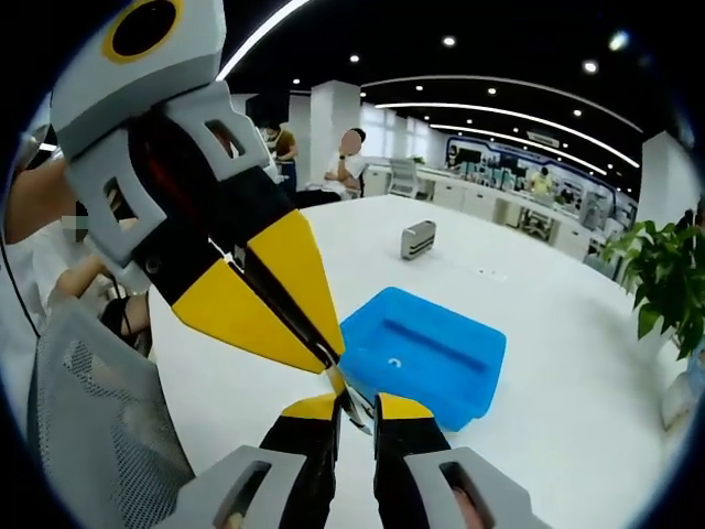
Find the depth of the blue container at (457, 380). [millimetres] Tell me briefly. It's 232 mm away.
Kindly provide the distance between the slim metal tweezers at (344, 388) and the blue container at (457, 380). [millimetres] Tell me briefly. Approximately 197 mm.
Depth reading at the slim metal tweezers at (344, 388) (millimetres)? Tell me briefly. Approximately 92 mm.
Could you estimate how far the spot at pixel (473, 219) is from the camera (millimetres)? Tell me briefly. About 860 mm from the camera.
i need the depth for the spot at pixel (423, 316)
[millimetres] Tell me briefly. About 284 mm.
does the spot at pixel (525, 223) exceed 8000 mm in distance from the camera
Answer yes or no. No.
